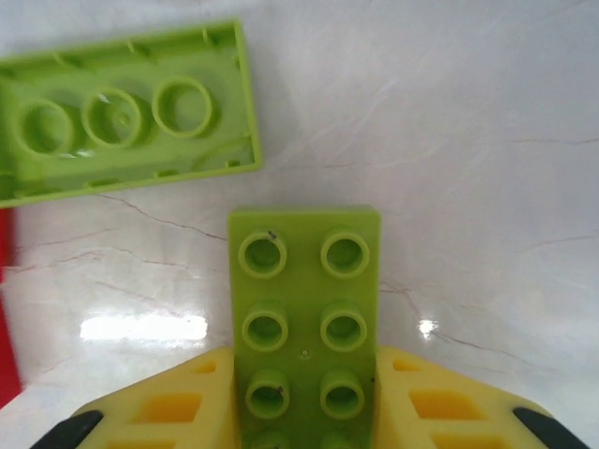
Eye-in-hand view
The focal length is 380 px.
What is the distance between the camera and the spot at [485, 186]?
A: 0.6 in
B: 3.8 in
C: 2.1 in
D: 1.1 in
B
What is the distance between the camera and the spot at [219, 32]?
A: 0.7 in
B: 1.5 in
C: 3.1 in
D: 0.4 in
C
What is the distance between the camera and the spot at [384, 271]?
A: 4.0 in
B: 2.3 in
A
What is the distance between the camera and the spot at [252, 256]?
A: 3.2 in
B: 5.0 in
A
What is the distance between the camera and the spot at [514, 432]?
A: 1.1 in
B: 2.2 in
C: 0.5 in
B
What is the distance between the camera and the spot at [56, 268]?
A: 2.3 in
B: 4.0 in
B
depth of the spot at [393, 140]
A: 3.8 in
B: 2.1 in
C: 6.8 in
A
